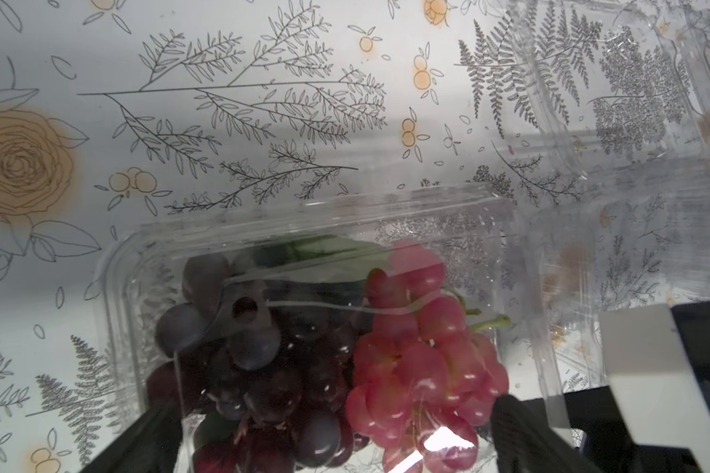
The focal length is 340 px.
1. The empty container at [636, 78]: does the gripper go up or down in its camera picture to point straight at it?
Up
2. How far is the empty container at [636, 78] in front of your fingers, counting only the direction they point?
26.1 centimeters
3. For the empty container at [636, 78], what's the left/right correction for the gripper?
Right: 27.3 centimeters
